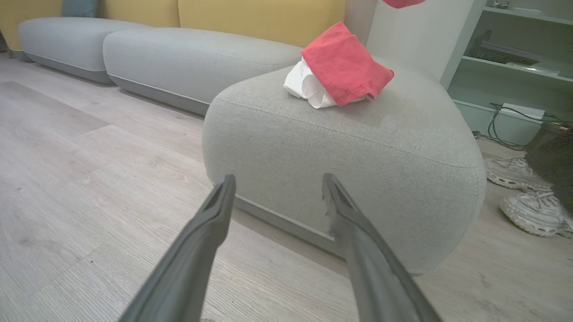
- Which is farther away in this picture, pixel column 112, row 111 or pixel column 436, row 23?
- pixel column 436, row 23
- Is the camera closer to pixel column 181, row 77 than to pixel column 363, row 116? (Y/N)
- N
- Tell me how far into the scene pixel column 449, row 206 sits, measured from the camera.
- 34.9cm
